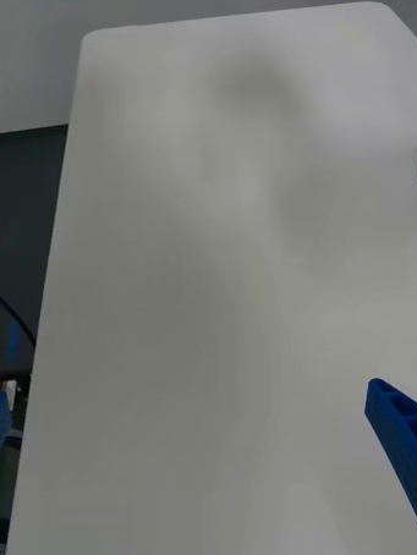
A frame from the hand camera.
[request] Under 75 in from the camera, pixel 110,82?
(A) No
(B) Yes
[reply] B
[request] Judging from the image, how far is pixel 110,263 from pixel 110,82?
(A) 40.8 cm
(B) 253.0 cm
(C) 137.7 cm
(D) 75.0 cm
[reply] A
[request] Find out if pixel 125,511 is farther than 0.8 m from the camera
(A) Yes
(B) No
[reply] B
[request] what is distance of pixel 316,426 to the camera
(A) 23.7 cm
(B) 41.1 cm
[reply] B
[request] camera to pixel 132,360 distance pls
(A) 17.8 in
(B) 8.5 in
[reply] A
